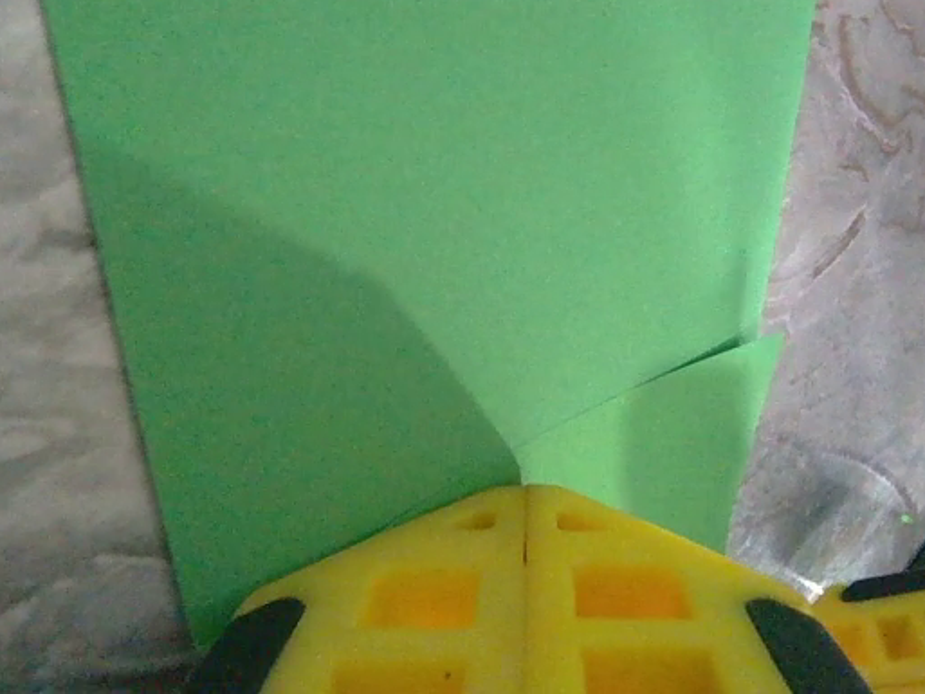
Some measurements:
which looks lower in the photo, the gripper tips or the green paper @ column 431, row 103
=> the gripper tips
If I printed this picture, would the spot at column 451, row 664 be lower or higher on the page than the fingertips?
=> lower
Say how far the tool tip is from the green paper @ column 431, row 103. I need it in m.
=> approximately 0.058m
